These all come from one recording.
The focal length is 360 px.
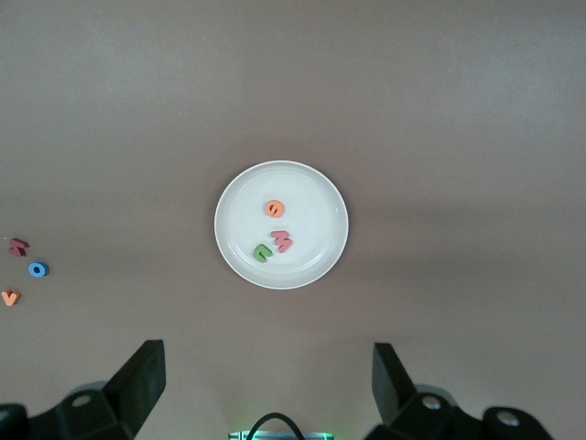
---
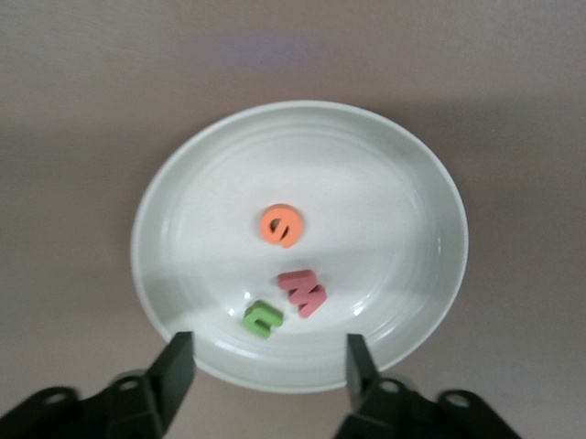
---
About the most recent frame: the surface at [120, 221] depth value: 8.7 inches.
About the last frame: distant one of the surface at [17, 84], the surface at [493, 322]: The surface at [493, 322].
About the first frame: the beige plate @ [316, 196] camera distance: 20.9 inches.
